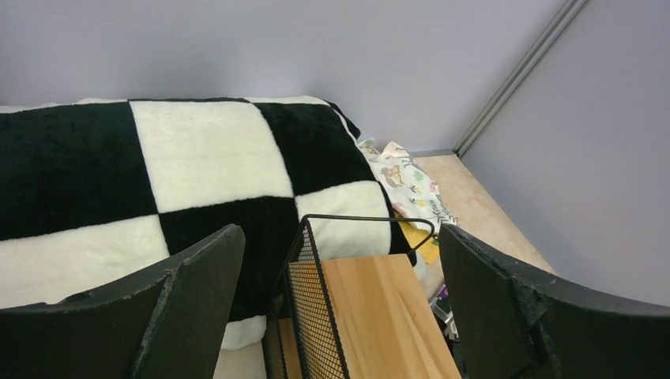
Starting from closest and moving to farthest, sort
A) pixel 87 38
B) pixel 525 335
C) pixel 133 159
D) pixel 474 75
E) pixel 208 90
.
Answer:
pixel 525 335 < pixel 133 159 < pixel 87 38 < pixel 208 90 < pixel 474 75

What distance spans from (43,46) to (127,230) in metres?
0.279

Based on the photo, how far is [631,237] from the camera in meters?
0.698

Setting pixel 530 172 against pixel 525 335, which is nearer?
pixel 525 335

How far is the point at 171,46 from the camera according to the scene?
0.465m

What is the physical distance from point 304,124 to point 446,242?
37.6 cm

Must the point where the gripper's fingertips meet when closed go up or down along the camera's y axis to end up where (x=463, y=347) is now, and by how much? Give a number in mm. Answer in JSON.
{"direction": "down", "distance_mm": 37}

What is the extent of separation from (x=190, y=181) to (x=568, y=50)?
838 mm

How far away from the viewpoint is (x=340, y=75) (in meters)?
0.629

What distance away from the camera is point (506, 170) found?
909 mm

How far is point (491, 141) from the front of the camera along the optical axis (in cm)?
93.8

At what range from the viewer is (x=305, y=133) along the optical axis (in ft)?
1.546

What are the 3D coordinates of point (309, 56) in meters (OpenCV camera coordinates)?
(-0.053, -0.224, 0.572)

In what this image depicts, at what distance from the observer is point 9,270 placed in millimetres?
260

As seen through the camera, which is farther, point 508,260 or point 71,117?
point 71,117

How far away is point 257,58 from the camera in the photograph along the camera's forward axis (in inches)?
21.00

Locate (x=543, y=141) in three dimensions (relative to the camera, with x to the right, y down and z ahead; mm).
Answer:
(491, -116, 821)

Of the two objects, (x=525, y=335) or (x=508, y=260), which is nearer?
(x=525, y=335)

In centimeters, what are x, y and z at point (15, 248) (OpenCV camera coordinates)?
(-25.5, 4.6, 26.5)

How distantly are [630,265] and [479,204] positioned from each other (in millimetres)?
320

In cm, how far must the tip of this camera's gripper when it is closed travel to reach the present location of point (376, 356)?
22.3

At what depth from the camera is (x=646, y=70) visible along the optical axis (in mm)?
652

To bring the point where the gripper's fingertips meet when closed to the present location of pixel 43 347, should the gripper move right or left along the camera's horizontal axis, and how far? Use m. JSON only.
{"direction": "left", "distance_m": 0.045}

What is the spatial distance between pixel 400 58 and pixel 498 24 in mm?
233

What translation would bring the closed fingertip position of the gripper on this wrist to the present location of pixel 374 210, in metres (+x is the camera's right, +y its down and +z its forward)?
(0.046, 0.010, 0.327)

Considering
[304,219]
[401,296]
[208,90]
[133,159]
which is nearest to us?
[304,219]

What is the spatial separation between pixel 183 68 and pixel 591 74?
0.806 metres
